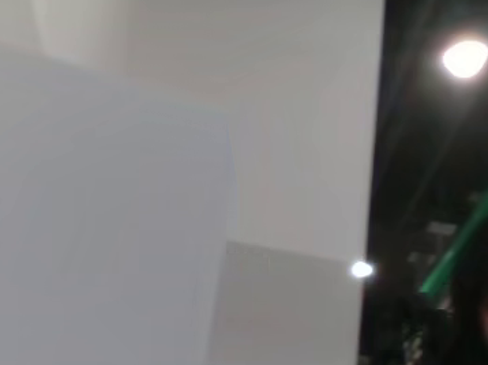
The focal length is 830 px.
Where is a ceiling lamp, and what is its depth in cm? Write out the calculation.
Pixel: (465, 57)
Endpoints: (456, 44), (478, 71)
Span in pixels = √((478 − 456)² + (71 − 44)²) = 35 px
Actual span ≈ 17.2 cm
Depth = focal length × actual span / span in pixels = 830 × 17.2 / 35 = 407.9 cm
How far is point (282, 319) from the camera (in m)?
2.093
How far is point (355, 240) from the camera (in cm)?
220.5
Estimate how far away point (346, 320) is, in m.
2.090
